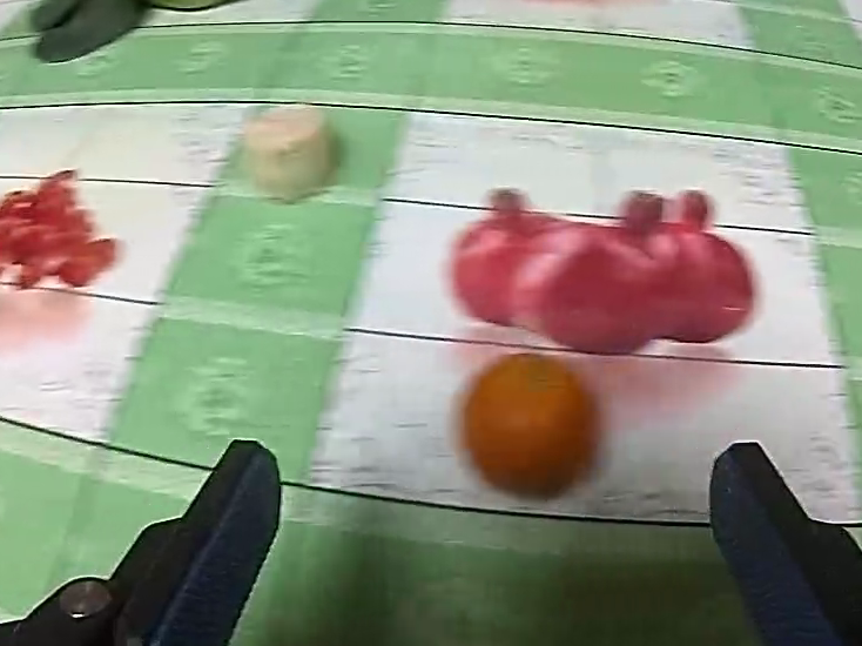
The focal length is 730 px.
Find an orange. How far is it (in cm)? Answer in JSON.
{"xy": [527, 409], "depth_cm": 14.5}
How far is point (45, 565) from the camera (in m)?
0.14
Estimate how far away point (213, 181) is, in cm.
22.9
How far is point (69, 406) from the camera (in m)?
0.17
